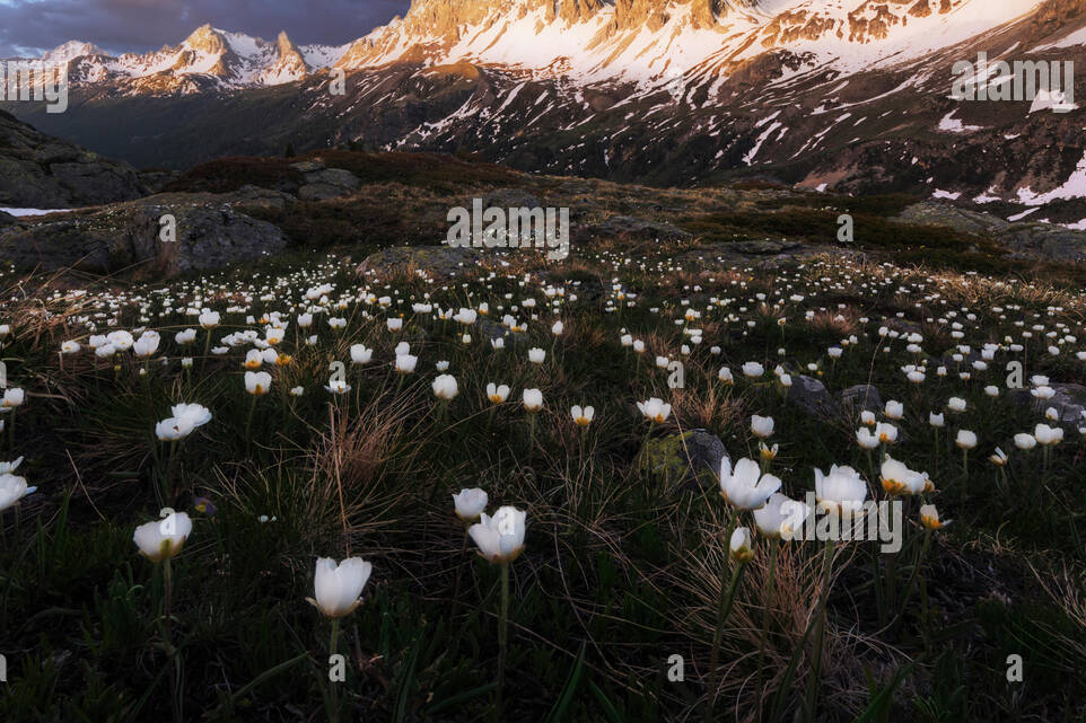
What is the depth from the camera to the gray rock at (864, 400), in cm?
450.0
